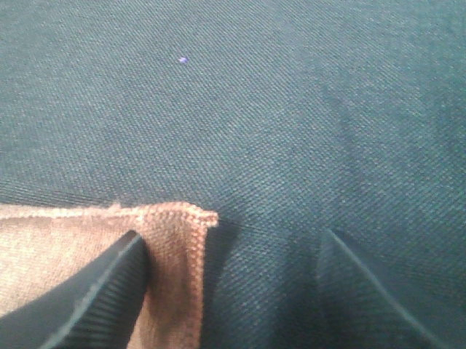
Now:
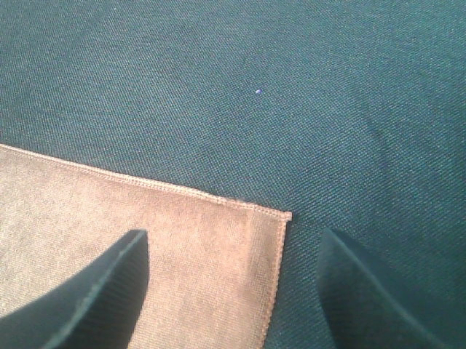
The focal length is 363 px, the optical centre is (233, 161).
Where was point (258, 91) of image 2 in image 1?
[183, 60]
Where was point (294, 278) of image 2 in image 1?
[230, 303]
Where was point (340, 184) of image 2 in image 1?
[291, 167]
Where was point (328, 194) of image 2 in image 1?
[276, 181]
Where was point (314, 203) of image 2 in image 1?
[258, 194]
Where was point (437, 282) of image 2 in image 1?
[434, 293]
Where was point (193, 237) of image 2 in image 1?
[81, 254]
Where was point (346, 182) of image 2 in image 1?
[299, 165]
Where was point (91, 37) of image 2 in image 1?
out of view
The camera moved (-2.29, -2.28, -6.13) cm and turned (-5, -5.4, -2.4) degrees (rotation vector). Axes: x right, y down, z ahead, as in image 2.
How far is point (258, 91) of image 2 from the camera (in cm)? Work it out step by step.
Match in image 1: (183, 60)
Lens distortion: small
Corrected for the turn = (183, 60) rotated by (5, 5.4, 2.4) degrees = (222, 25)
Disparity in y = 25 - 91 = -66 px
Pixels from centre = 25 - 161 = -136 px
Depth = (focal length * move down - pixels from centre * move ahead) / disparity = (363 * (-2.28) - (-136) * (-6.13)) / (-66) = (-827.64 - 833.68) / (-66) = -1661.32 / (-66) = 25.2 cm
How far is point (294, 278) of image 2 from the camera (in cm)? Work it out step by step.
Match in image 1: (230, 303)
Lens distortion: small
Corrected for the turn = (230, 303) rotated by (5, 5.4, 2.4) degrees = (259, 268)
Disparity in x = 259 - 294 = -35 px
Pixels from centre = 259 - 233 = 26 px
Depth = (focal length * move right - pixels from centre * move ahead) / disparity = (363 * (-2.29) - 26 * (-6.13)) / (-35) = (-831.27 - (-159.38)) / (-35) = -671.89 / (-35) = 19.2 cm
